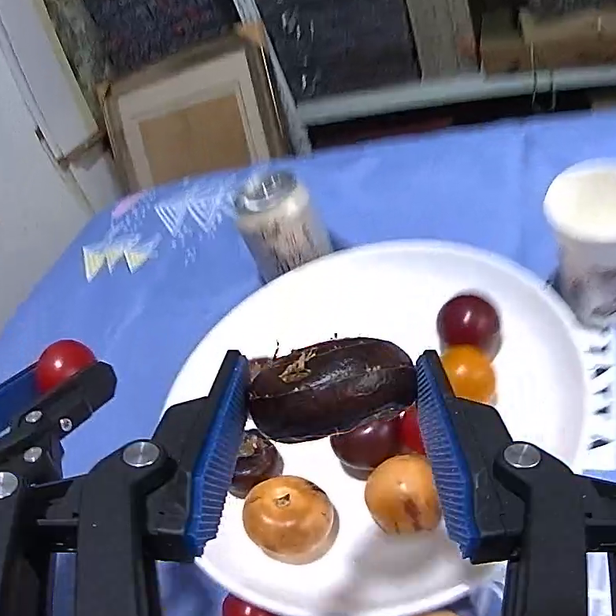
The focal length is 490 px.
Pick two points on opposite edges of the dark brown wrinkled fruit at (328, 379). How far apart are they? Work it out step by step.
Real size ≈ 2.4 cm
Endpoints: (319, 342), (342, 432)
Size in the image = √((342 − 319)² + (432 − 342)²) = 93 px
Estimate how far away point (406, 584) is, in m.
0.179
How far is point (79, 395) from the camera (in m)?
0.168
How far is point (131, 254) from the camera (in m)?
0.547
